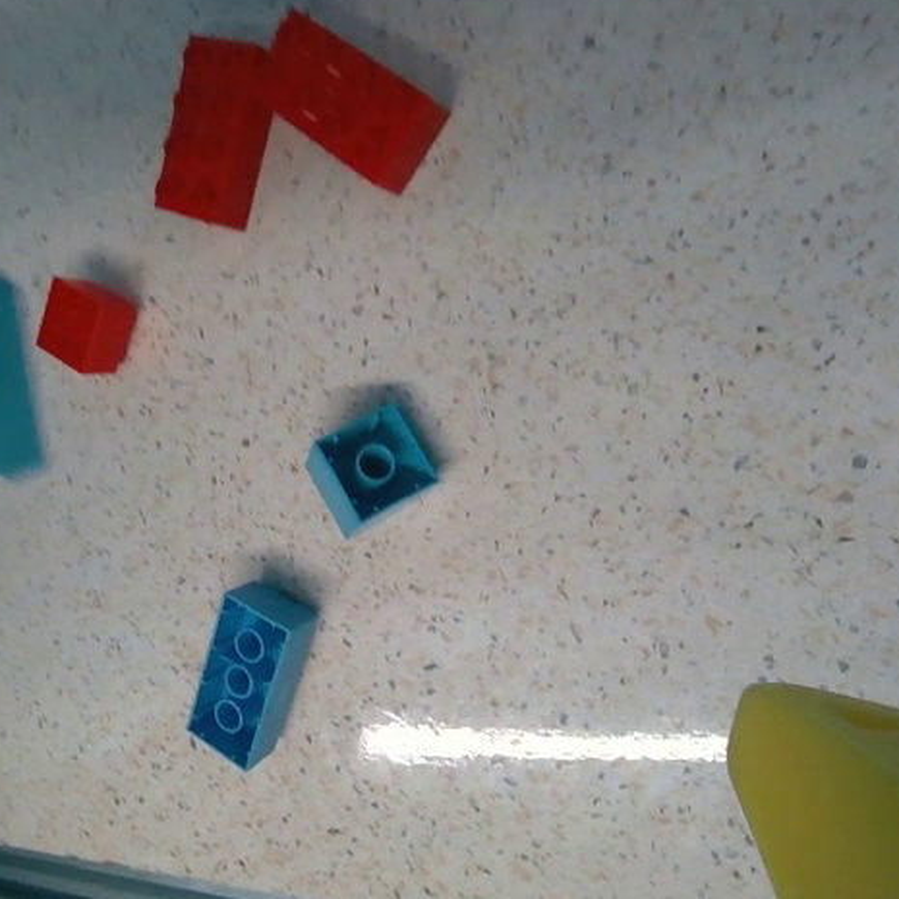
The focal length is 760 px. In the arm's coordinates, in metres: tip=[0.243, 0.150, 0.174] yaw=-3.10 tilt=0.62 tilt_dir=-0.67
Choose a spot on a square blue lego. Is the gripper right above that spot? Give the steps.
Square blue lego: at (374, 468)
Going straight down, the gripper lands at: (605, 518)
Error right in the picture ~ -0.072 m
Error up in the picture ~ 0.014 m
Picture right, in the arm's axes = (cos(yaw), sin(yaw)) = (cos(-3.10), sin(-3.10)) = (-0.999, -0.042)
Picture up, in the arm's axes = (-sin(yaw), cos(yaw)) = (0.042, -0.999)
Move = error right * picture right + error up * picture up = -0.072 * (-0.999, -0.042) + 0.014 * (0.042, -0.999) = (0.073, -0.011) m
Goal = tip + move = (0.243, 0.150) + (0.073, -0.011) = (0.316, 0.139) m
Length of the move = sqrt(0.073**2 + (-0.011)**2) = 0.074 m
Lined up (within 0.02 m)? 0.074 >= 0.02, so no
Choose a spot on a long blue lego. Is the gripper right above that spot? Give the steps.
Long blue lego: at (250, 673)
Going straight down, the gripper lands at: (605, 518)
Error right in the picture ~ -0.123 m
Error up in the picture ~ -0.064 m
Picture right, in the arm's axes = (cos(yaw), sin(yaw)) = (cos(-3.10), sin(-3.10)) = (-0.999, -0.042)
Picture up, in the arm's axes = (-sin(yaw), cos(yaw)) = (0.042, -0.999)
Move = error right * picture right + error up * picture up = -0.123 * (-0.999, -0.042) + (-0.064) * (0.042, -0.999) = (0.120, 0.069) m
Goal = tip + move = (0.243, 0.150) + (0.120, 0.069) = (0.363, 0.219) m
Length of the move = sqrt(0.120**2 + 0.069**2) = 0.138 m
Lined up (within 0.02 m)? 0.138 >= 0.02, so no
